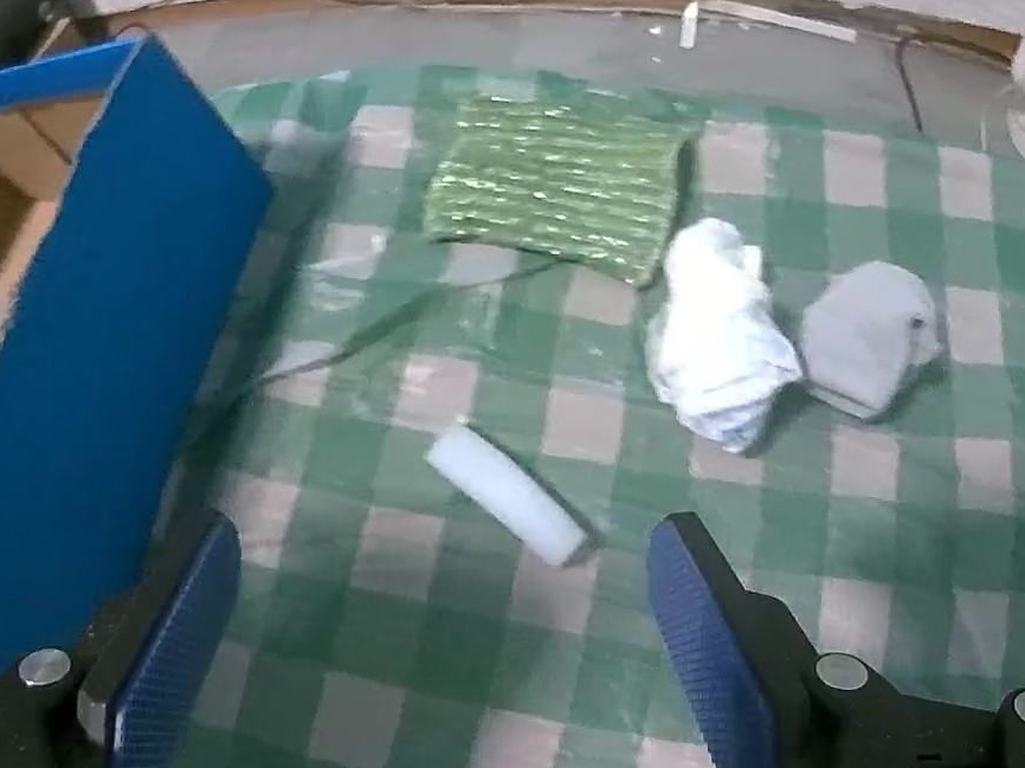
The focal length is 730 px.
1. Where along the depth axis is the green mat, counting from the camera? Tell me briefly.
31.4 centimeters, roughly.
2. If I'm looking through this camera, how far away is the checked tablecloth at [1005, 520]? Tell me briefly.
Roughly 23.1 centimeters.
